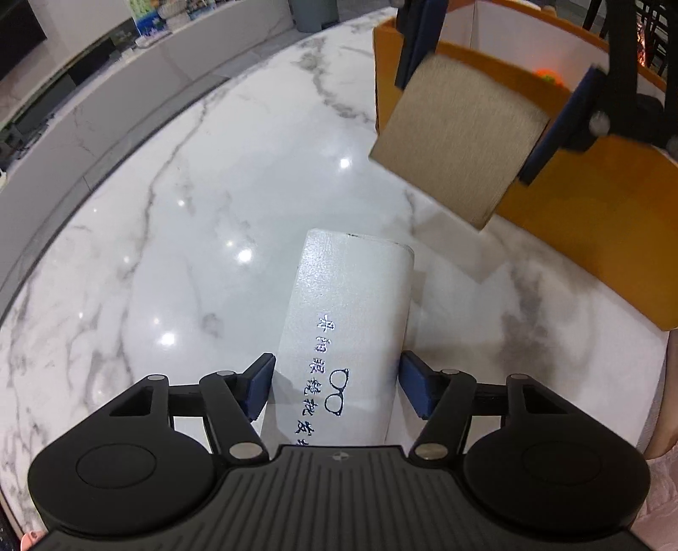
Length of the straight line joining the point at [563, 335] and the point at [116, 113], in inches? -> About 65.4 in.
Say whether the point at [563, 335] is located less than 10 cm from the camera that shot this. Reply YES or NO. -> NO.
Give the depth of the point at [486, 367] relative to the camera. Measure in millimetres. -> About 167 mm.
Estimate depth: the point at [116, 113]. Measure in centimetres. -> About 101.9 cm.
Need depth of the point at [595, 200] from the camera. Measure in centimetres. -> About 14.0 cm.
